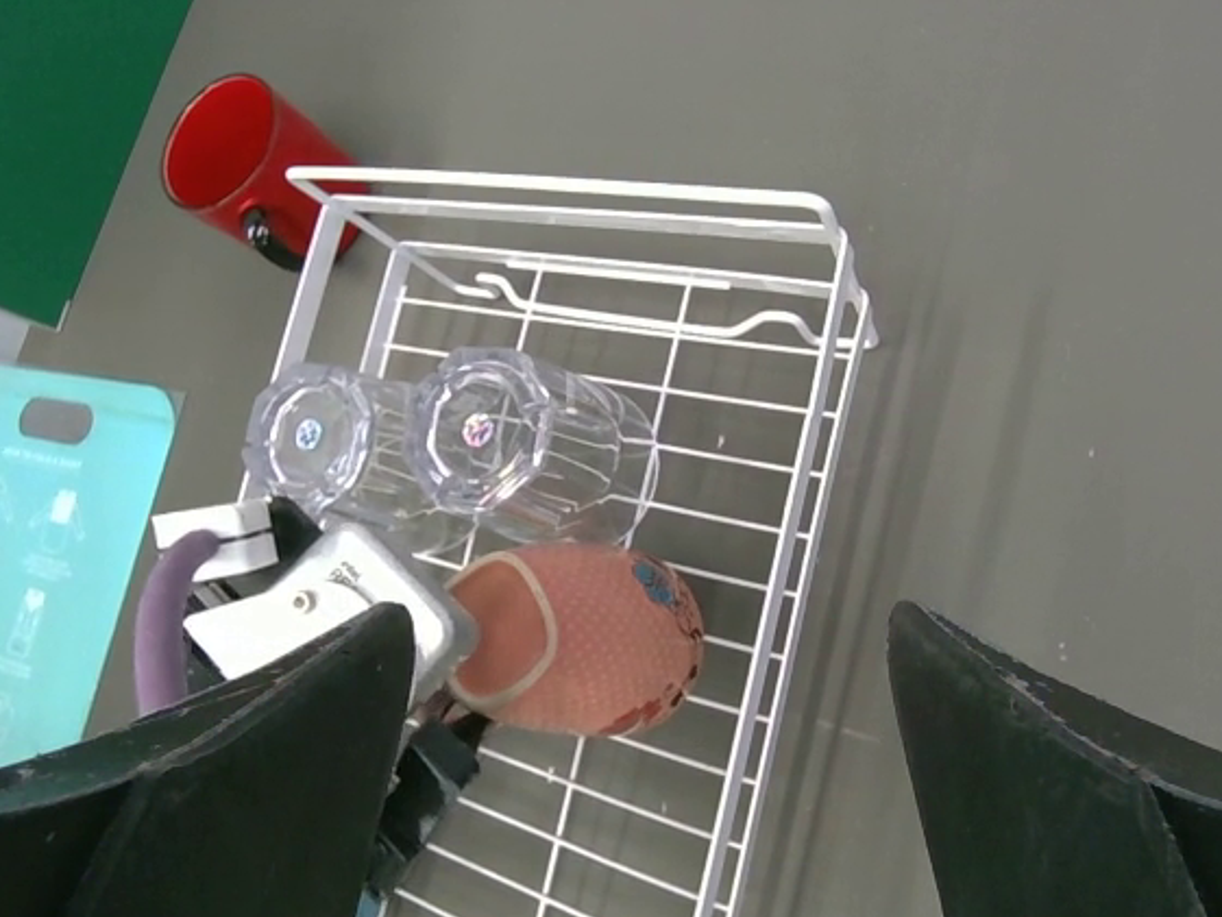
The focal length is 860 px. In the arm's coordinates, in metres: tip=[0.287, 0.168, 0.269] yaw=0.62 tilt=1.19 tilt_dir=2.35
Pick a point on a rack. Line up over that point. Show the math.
Rack: pixel (576, 889)
Going straight down, the gripper lands at: (861, 702)
Error right in the picture: about -0.140 m
Error up in the picture: about -0.084 m
Picture right, in the arm's axes = (cos(yaw), sin(yaw)) = (cos(0.62), sin(0.62)) = (0.814, 0.581)
Picture up, in the arm's axes = (-sin(yaw), cos(yaw)) = (-0.581, 0.814)
Move = error right * picture right + error up * picture up = -0.140 * (0.814, 0.581) + (-0.084) * (-0.581, 0.814) = (-0.065, -0.150) m
Goal = tip + move = (0.287, 0.168) + (-0.065, -0.150) = (0.222, 0.018) m
Length of the move = sqrt((-0.065)^2 + (-0.150)^2) = 0.163 m
Lined up before moving (within 0.02 m)? 0.163 >= 0.02, so no
